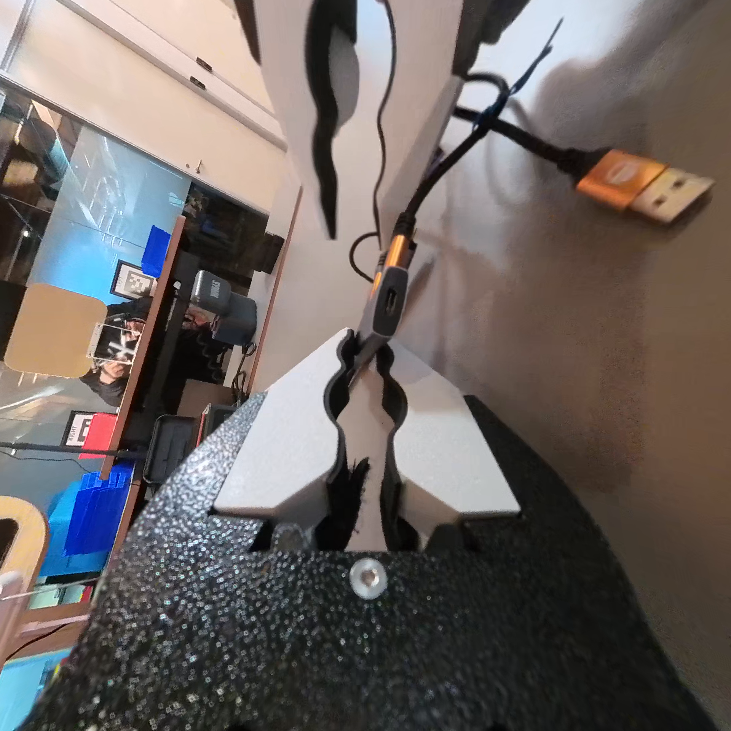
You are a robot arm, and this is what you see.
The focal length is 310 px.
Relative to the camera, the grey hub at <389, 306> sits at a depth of 4 inches.
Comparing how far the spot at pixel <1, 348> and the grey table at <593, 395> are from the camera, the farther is the spot at pixel <1, 348>.
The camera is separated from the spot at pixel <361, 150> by 12 inches.
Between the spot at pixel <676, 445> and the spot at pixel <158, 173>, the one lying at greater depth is the spot at pixel <158, 173>.
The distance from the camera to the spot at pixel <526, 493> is 3 inches.
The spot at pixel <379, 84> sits 12 inches from the camera.
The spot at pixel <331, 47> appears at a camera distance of 5 inches.
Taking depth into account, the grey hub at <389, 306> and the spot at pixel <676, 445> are 3 inches apart.
